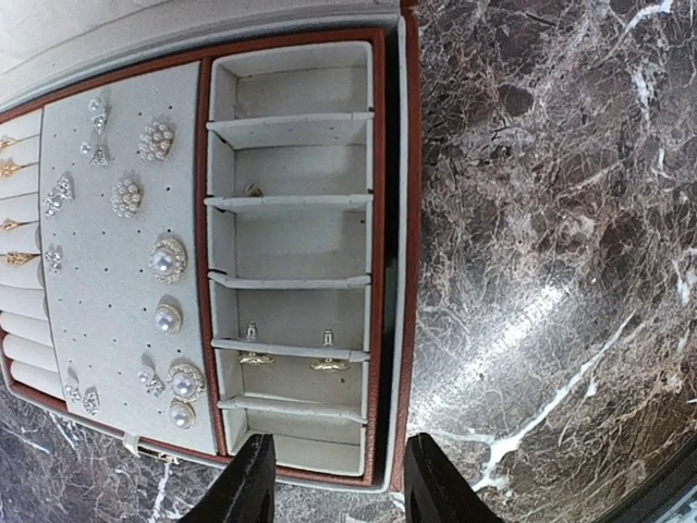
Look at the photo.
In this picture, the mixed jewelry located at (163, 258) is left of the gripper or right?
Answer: left
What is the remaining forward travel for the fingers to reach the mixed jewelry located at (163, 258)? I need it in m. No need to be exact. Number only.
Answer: 0.05
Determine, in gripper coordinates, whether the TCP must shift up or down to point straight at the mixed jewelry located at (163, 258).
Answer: up
